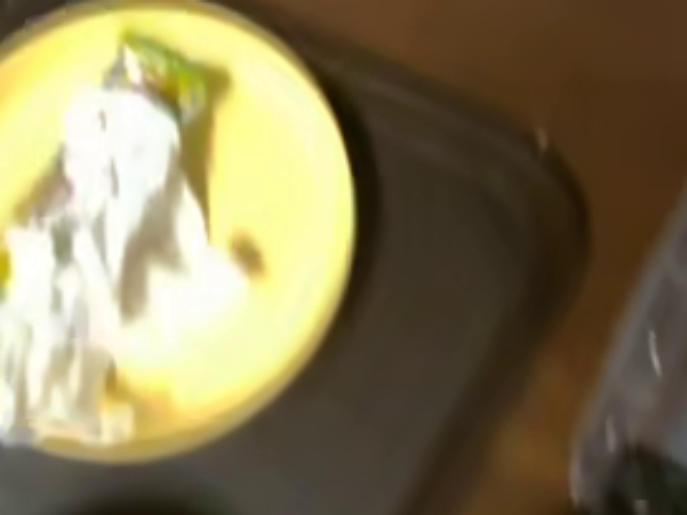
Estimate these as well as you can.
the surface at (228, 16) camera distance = 333 mm
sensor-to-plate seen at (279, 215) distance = 327 mm
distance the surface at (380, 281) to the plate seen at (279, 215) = 47 mm
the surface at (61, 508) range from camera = 308 mm
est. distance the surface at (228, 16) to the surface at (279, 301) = 120 mm
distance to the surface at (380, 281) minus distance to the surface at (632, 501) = 227 mm
